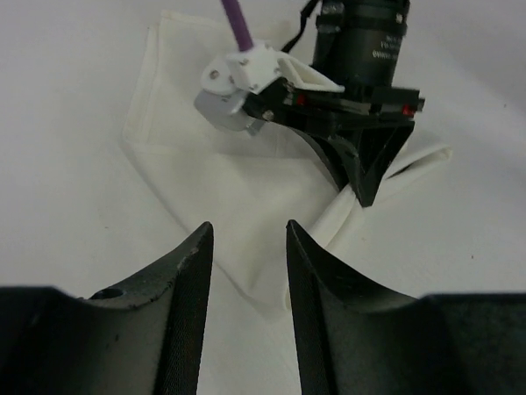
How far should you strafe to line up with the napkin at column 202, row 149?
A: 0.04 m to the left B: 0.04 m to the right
A

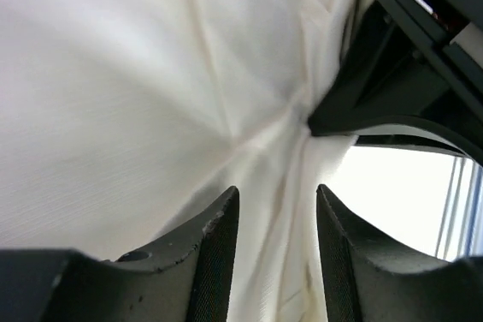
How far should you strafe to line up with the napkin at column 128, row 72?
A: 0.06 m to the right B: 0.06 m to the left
B

